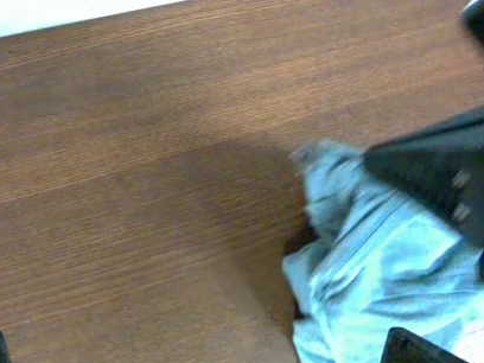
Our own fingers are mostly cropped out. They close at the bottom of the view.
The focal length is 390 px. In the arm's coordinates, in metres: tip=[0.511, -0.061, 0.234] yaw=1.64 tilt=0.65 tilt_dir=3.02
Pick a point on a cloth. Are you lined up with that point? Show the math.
Cloth: pixel (383, 274)
Where the gripper would land if lowered straight down: (156, 303)
Error right in the image: about 0.177 m
Error up in the image: about 0.024 m
Image right, in the arm's axes = (cos(yaw), sin(yaw)) = (cos(1.64), sin(1.64)) = (-0.069, 0.998)
Image up, in the arm's axes = (-sin(yaw), cos(yaw)) = (-0.998, -0.069)
Move = error right * image right + error up * image up = 0.177 * (-0.069, 0.998) + 0.024 * (-0.998, -0.069) = (-0.036, 0.175) m
Goal = tip + move = (0.511, -0.061) + (-0.036, 0.175) = (0.475, 0.114) m
Distance to move = sqrt((-0.036)^2 + 0.175^2) = 0.179 m
Lined up (within 0.02 m)? 0.179 >= 0.02, so no
